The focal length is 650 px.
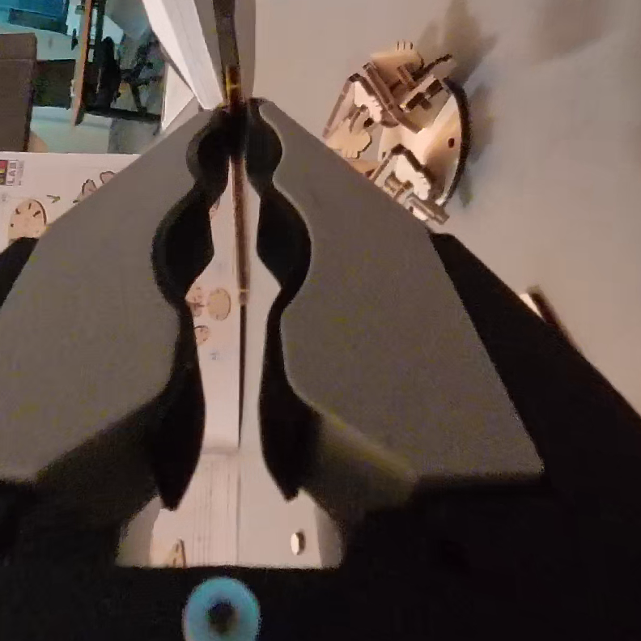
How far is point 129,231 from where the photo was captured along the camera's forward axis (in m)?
0.093

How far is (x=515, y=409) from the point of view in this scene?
7.8 centimetres

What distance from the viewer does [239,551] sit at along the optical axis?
0.396 metres

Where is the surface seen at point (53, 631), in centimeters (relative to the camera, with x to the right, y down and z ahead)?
(-2.1, 2.3, 5.3)

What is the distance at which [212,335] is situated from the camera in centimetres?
40.1

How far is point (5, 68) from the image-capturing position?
413 mm

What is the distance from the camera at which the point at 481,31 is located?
0.203 meters

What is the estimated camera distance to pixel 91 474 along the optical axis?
0.068 m

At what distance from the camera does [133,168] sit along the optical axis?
104mm

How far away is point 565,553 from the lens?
0.068 m
